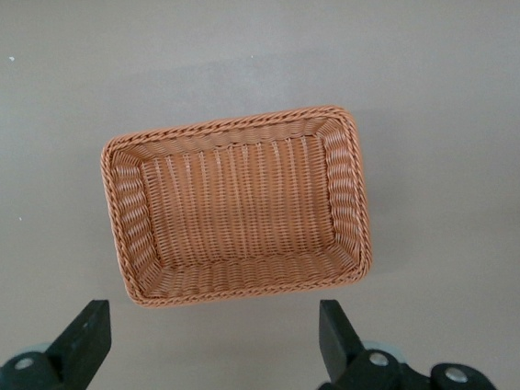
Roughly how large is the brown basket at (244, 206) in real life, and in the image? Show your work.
Physical size ≈ 33.9 cm
Edges: (112, 225), (364, 191)
Size in pixels = √((364 - 112)² + (225 - 191)²) = 254 px
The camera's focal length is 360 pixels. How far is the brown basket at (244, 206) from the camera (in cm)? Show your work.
Distance from the camera = focal length × physical size / size in pixels = 360 × 33.9 / 254 = 48.0 cm
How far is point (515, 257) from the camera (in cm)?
53.5
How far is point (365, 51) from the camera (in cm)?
50.7
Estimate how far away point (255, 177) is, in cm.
52.8
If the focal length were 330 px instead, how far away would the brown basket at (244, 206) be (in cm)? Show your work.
Distance from the camera = focal length × physical size / size in pixels = 330 × 33.9 / 254 = 44.0 cm
